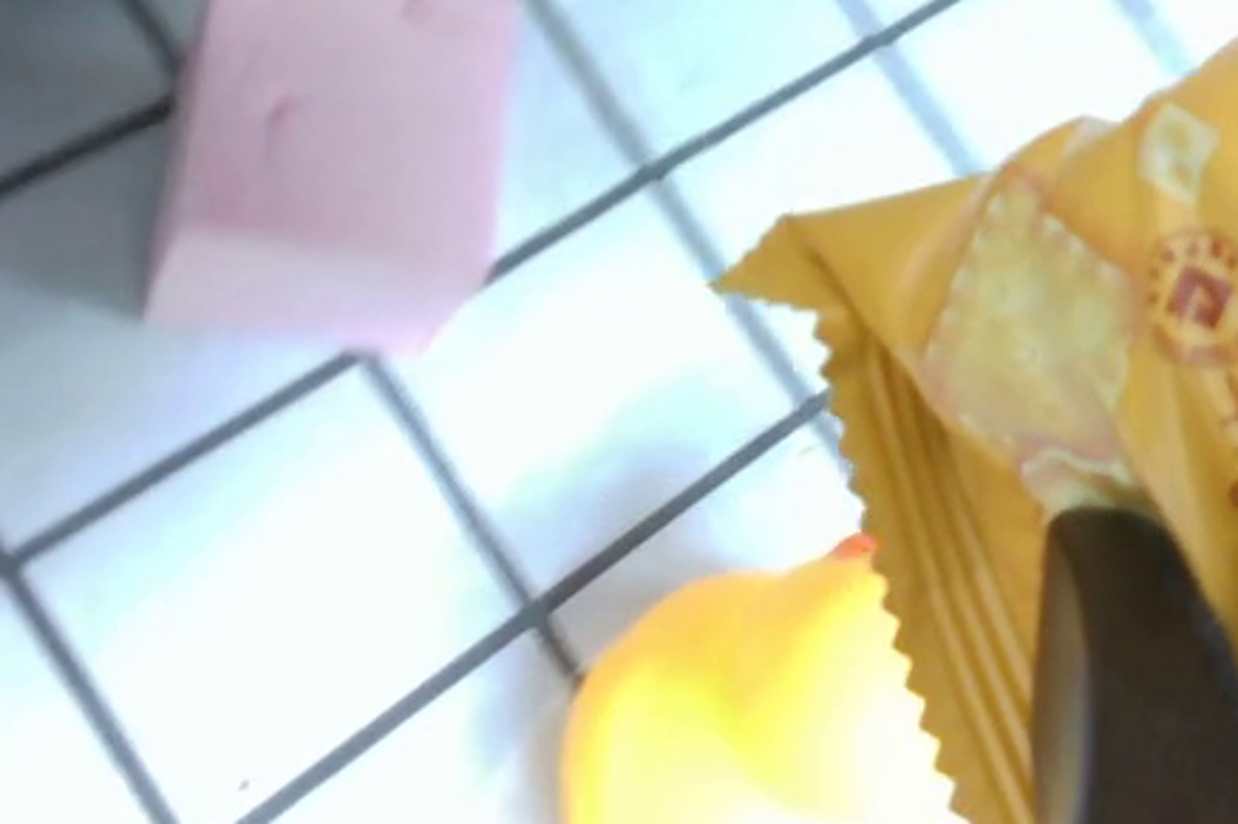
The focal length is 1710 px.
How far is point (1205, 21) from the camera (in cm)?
29.8
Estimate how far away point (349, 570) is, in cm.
21.5
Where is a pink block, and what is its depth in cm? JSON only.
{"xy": [338, 148], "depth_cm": 19.5}
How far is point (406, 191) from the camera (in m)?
0.196
